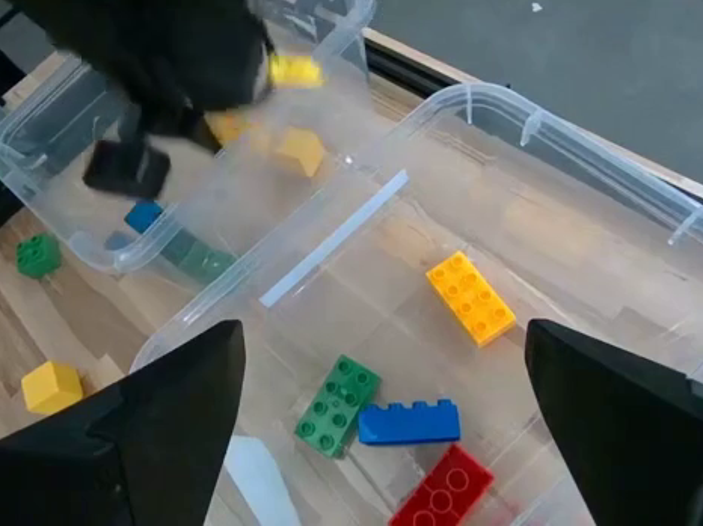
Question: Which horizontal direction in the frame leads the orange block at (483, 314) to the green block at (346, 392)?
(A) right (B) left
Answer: B

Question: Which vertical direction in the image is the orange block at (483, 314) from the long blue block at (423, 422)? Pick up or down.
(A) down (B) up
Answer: B

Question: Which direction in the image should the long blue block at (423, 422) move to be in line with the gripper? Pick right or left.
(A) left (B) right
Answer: A

